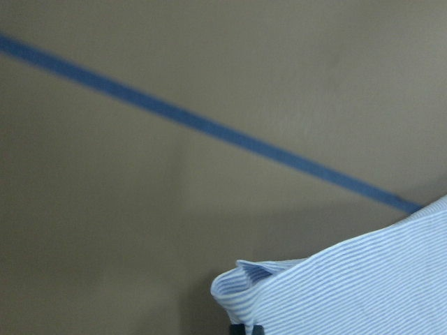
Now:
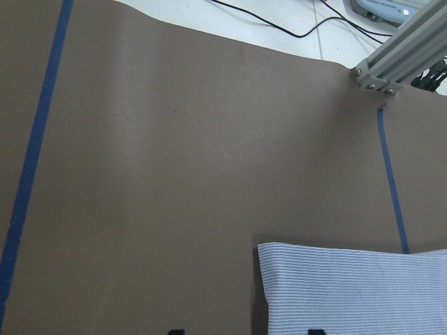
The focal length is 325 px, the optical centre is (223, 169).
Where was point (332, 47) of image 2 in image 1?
out of view
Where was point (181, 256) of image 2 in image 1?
out of view
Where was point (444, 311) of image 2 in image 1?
out of view
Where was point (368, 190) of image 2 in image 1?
out of view
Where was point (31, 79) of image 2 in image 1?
out of view
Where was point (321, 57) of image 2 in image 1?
out of view
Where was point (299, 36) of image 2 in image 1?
out of view
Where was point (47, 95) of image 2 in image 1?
out of view
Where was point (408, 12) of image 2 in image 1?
out of view
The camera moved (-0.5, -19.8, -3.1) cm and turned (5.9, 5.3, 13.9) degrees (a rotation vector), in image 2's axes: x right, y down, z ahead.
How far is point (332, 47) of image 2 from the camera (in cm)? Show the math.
Same point in image 1: out of view, so can't triangulate
Estimated depth ~ 63.0 cm
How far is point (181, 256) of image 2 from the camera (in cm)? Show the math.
Same point in image 1: out of view, so can't triangulate
Estimated depth ~ 28.8 cm
